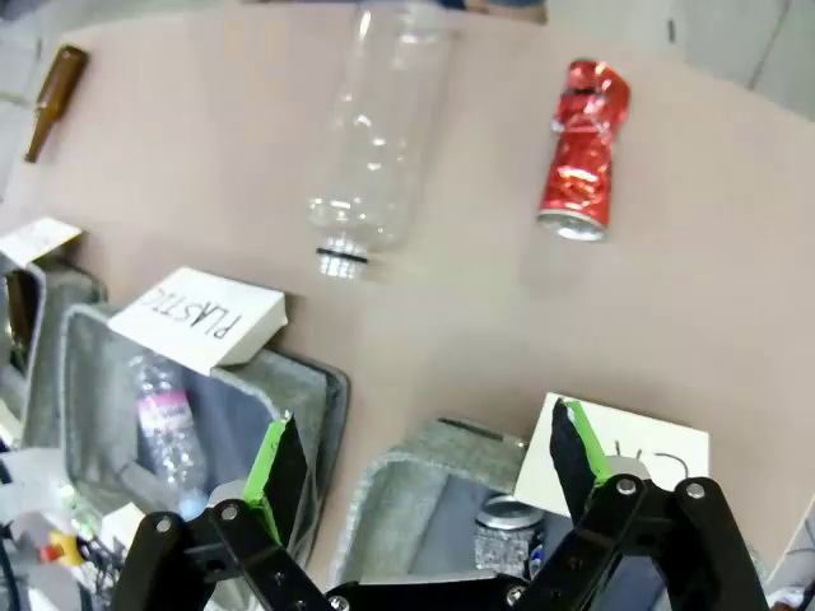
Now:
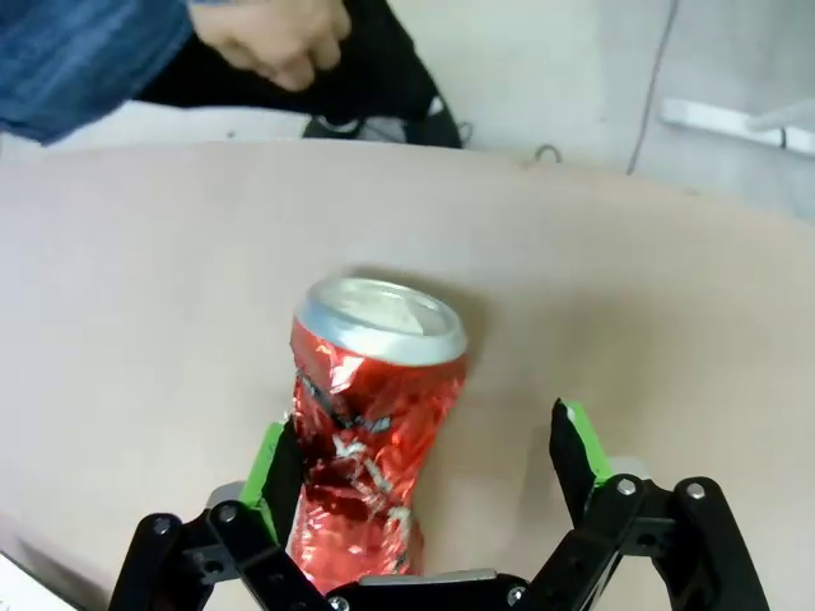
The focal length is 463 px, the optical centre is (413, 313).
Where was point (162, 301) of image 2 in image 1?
[492, 90]
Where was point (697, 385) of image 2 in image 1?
[720, 156]
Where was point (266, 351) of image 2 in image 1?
[545, 114]
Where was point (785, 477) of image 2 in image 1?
[775, 218]
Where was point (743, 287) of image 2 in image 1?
[734, 123]
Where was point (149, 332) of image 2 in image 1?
[479, 103]
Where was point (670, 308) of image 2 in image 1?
[705, 124]
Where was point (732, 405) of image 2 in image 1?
[738, 169]
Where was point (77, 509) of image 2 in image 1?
[352, 217]
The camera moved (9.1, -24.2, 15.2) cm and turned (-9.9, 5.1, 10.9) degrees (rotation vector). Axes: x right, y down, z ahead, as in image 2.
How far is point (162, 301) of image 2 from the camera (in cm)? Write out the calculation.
In image 1: (492, 90)
Lens distortion: too large to triangulate
Depth by eye: about 16.0 cm
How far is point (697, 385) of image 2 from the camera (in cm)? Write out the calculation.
In image 1: (720, 156)
Lens distortion: too large to triangulate
Depth by eye: about 13.5 cm
